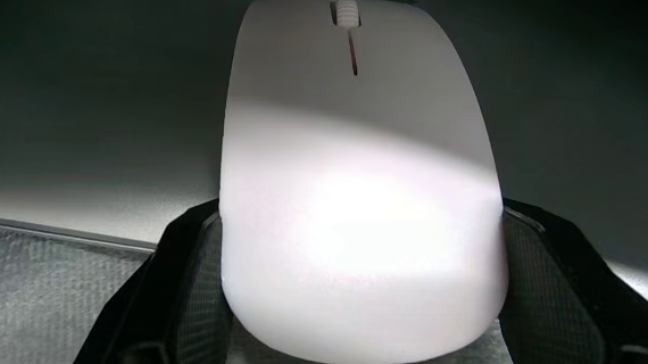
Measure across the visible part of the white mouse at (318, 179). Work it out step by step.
Physical span ≈ 5.4 cm
Opposite edges: (221, 179), (497, 179)
Span in pixels = 497 − 221 = 276 px
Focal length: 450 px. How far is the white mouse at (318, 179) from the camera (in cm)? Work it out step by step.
Depth = focal length × physical span ÷ span in pixels = 450 × 5.4 ÷ 276 = 8.8 cm
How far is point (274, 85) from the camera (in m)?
0.099
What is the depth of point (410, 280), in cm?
8.1
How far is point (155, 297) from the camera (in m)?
0.065
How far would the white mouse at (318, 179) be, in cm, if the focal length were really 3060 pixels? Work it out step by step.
Depth = focal length × physical span ÷ span in pixels = 3060 × 5.4 ÷ 276 = 59.9 cm
